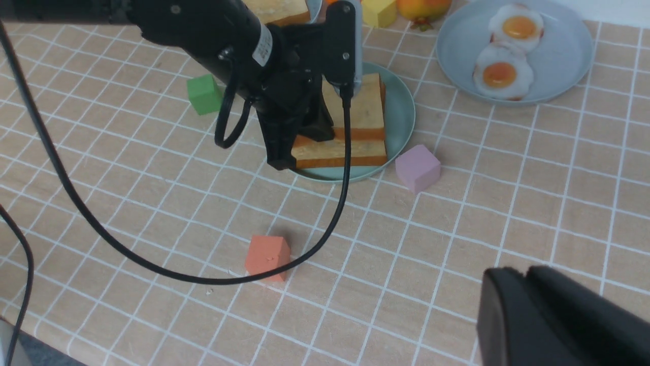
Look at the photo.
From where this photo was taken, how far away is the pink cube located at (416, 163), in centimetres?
About 49.4cm.
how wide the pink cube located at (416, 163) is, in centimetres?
About 4.5cm.
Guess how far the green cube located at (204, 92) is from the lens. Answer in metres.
About 0.594m.
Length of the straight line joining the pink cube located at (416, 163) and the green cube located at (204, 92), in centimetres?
About 29.1cm.
